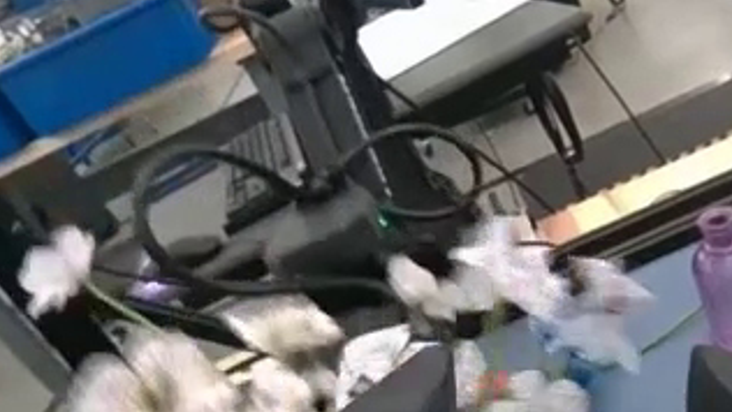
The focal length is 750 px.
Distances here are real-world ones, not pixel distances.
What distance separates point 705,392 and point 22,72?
95.61 inches

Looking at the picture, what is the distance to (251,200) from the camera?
46.58 inches

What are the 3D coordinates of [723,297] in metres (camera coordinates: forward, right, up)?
(0.527, 0.270, -0.068)

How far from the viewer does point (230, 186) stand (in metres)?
1.33

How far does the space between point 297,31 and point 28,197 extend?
9.602ft

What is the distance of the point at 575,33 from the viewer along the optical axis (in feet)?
3.61

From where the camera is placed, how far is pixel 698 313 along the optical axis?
0.63m

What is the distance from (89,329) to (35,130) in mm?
1733

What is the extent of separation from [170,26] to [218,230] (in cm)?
129.5

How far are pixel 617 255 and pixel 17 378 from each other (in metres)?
3.45

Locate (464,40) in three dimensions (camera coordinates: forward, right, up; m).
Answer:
(1.226, 0.163, 0.267)

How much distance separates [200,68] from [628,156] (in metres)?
1.52

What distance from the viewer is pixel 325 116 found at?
0.50m

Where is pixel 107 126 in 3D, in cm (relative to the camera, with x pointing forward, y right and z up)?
(239.3, -74.2, 22.9)

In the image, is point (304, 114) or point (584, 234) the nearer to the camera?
point (304, 114)

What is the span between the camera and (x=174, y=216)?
1.36 metres

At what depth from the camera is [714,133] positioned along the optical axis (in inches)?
102.01

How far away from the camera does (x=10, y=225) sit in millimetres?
730

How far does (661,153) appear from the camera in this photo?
8.646 ft
